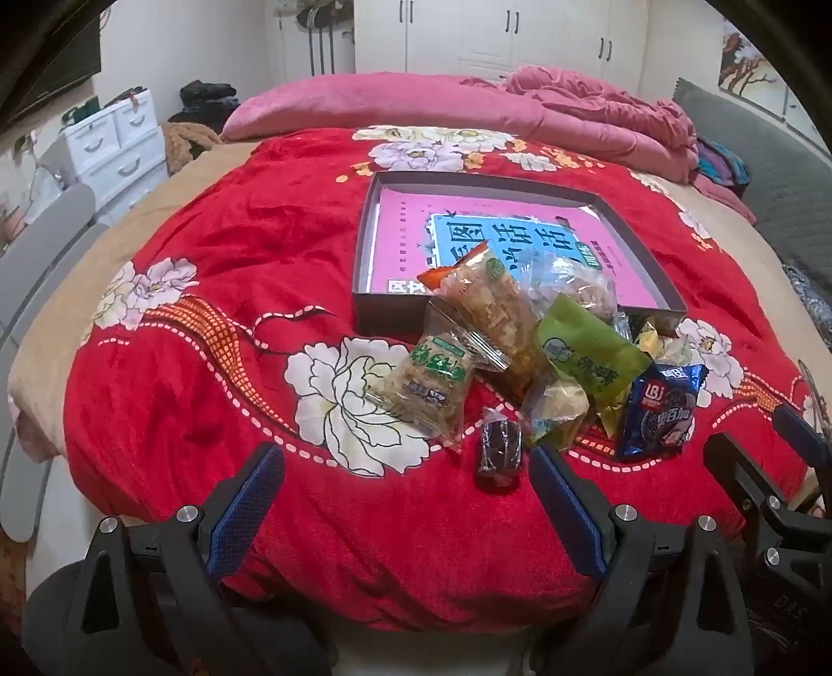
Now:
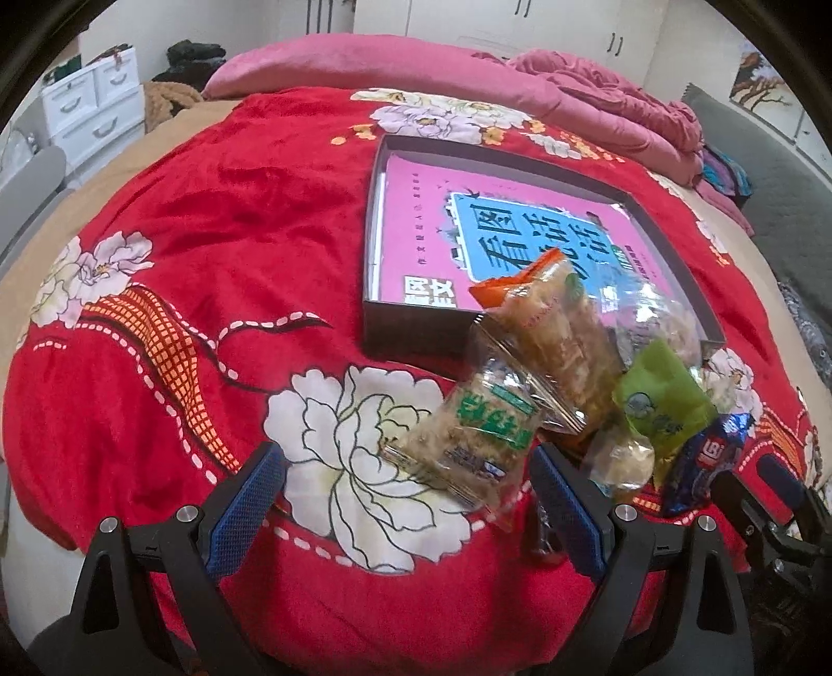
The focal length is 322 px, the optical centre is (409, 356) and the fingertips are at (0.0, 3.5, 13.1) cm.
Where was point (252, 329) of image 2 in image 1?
[278, 318]
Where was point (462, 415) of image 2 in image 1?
[413, 359]
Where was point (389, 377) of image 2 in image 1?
[371, 344]
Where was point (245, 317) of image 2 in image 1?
[273, 311]
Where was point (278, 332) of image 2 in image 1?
[297, 320]
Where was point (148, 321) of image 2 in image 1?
[201, 318]
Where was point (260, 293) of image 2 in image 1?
[285, 296]
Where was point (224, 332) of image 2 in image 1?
[259, 320]
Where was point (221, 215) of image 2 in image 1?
[251, 244]
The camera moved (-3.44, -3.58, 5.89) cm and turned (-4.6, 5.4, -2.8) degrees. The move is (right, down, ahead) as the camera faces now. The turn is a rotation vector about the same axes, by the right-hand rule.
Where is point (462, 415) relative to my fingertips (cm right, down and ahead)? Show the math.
In image 1: (413, 359)
Lens distortion: small
Corrected for the turn = (413, 359) rotated by (4.6, -5.4, 2.8) degrees = (383, 333)
Parallax in y = 333 − 415 = -82 px
Pixels from centre = 333 − 356 = -23 px
Depth = (focal length × move down − pixels from centre × move ahead) / parallax = (322 × (-3.58) − (-23) × 5.89) / (-82) = (-1152.76 − (-135.47)) / (-82) = -1017.29 / (-82) = 12.4 cm
Right of the camera = (x − centre x) × depth / focal length = (462 − 409) × 12.4 / 322 = 2.0 cm
Down from the camera = (y − centre y) × depth / focal length = (415 − 356) × 12.4 / 322 = 2.3 cm
Offset = (right, down, depth) − fingertips = (2.0, 2.3, 12.4) − (0.0, 3.5, 13.1) = (2.0, -1.2, -0.7) cm
If I closed now, would that point be between the fingertips? maybe
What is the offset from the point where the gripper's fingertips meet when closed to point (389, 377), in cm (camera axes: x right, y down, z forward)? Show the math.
In image 1: (371, 344)
Lens distortion: small
Corrected for the turn = (371, 344) rotated by (4.6, -5.4, 2.8) degrees = (341, 315)
Parallax in y = 315 − 377 = -62 px
Pixels from centre = 315 − 356 = -41 px
Depth = (focal length × move down − pixels from centre × move ahead) / parallax = (322 × (-3.58) − (-41) × 5.89) / (-62) = (-1152.76 − (-241.49)) / (-62) = -911.27 / (-62) = 14.7 cm
Right of the camera = (x − centre x) × depth / focal length = (389 − 409) × 14.7 / 322 = -0.9 cm
Down from the camera = (y − centre y) × depth / focal length = (377 − 356) × 14.7 / 322 = 1.0 cm
Offset = (right, down, depth) − fingertips = (-0.9, 1.0, 14.7) − (0.0, 3.5, 13.1) = (-0.9, -2.5, 1.6) cm
If I closed now, would that point be between the fingertips? no
